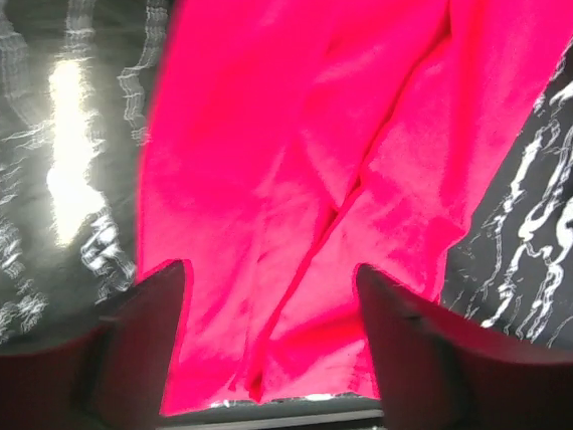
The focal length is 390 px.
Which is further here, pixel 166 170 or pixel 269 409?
pixel 269 409

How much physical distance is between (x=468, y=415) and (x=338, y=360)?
248 mm

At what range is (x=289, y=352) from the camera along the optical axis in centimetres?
29.5

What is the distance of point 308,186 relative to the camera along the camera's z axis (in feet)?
0.834

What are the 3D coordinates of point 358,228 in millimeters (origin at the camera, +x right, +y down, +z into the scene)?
(50, 9, 272)

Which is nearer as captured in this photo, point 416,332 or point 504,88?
point 416,332

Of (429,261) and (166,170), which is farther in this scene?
(429,261)

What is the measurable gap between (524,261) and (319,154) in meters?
0.230

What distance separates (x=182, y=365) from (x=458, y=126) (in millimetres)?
254

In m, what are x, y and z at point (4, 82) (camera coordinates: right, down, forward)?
(-0.143, -0.067, 0.195)

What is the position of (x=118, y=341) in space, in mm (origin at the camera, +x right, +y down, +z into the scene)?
(-37, 28, 84)

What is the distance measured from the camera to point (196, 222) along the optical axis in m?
0.245

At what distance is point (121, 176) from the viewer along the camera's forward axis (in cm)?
22.8

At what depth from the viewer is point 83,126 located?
0.212 metres

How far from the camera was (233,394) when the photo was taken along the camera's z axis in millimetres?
298

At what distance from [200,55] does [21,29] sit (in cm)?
8.6

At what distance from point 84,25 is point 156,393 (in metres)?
0.181

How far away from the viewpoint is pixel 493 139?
0.266 m

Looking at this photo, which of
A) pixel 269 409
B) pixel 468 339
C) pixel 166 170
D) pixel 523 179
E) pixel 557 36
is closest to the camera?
pixel 468 339

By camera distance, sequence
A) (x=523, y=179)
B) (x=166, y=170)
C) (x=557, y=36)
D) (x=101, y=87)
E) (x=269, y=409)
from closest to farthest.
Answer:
(x=101, y=87) → (x=166, y=170) → (x=557, y=36) → (x=523, y=179) → (x=269, y=409)

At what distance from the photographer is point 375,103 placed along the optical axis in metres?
0.243

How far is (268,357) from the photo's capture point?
29.2 cm

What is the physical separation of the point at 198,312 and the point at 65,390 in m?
0.208
